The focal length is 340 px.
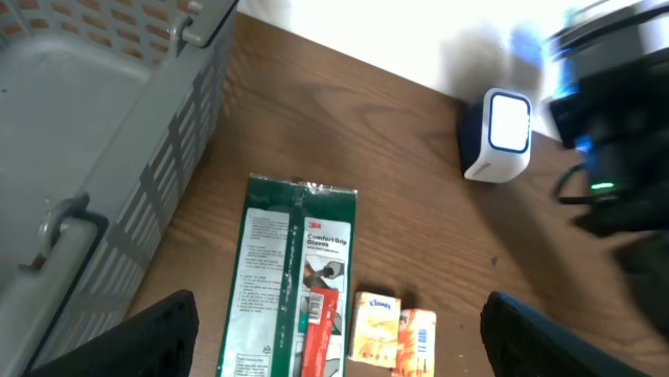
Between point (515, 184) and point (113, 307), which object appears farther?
point (515, 184)

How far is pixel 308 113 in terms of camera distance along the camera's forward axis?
49.0 cm

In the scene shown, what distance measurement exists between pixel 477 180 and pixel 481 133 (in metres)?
0.08

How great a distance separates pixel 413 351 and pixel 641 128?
0.29m

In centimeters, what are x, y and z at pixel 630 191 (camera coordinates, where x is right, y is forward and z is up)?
(20.4, 23.3, -0.1)

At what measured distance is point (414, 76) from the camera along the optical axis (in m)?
0.57

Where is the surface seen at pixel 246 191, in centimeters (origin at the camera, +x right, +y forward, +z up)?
(-11.3, 42.2, -0.2)

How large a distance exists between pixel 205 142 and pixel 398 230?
27.0 cm

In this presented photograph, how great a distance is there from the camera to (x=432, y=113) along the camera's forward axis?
1.837ft

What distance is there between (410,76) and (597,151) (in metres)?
0.35

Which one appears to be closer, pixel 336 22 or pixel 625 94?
pixel 625 94

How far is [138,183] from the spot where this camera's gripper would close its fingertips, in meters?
0.17

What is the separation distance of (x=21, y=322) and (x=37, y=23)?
1.334 ft

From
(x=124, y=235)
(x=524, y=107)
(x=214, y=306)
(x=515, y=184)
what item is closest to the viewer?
(x=124, y=235)

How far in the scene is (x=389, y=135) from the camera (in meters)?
0.52

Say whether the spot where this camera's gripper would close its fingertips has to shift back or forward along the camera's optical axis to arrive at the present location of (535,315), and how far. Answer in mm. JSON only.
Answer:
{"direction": "back", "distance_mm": 18}

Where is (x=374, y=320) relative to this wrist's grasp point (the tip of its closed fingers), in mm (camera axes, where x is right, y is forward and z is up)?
(43, 288, -115)

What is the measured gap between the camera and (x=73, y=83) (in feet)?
1.32

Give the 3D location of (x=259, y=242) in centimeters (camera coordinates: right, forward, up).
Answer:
(-9.1, 39.7, -6.2)

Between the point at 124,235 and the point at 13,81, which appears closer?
the point at 124,235

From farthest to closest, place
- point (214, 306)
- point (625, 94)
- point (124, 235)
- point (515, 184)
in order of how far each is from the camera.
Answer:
1. point (515, 184)
2. point (214, 306)
3. point (625, 94)
4. point (124, 235)

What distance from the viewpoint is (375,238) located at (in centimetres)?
45.1

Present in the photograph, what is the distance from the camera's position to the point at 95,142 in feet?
1.26

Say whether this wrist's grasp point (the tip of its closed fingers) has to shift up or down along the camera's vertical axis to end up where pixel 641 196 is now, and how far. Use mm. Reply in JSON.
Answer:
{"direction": "up", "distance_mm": 29}

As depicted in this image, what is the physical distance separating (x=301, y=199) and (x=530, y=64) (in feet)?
1.29

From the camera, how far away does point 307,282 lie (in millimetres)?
393

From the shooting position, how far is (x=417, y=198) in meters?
0.49
